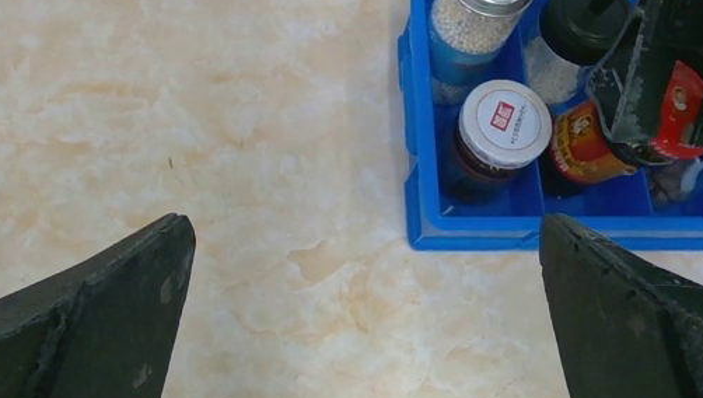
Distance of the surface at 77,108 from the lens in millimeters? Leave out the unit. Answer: 472
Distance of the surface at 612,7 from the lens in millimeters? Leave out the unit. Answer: 415
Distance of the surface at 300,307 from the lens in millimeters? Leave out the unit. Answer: 449
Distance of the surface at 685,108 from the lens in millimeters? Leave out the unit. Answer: 281
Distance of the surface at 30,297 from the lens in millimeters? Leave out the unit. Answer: 95
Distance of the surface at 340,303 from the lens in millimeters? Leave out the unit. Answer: 453
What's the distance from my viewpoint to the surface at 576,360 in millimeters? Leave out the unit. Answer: 125
